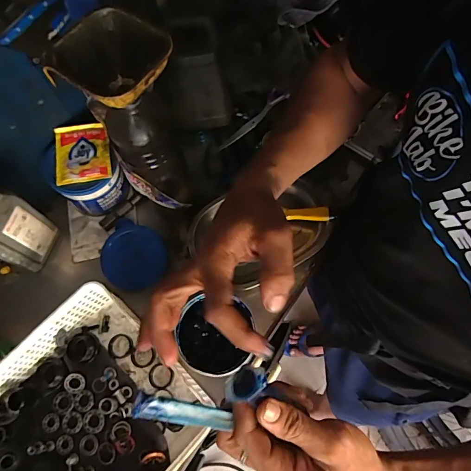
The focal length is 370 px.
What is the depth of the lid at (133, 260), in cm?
58.6
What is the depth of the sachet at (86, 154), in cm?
55.4
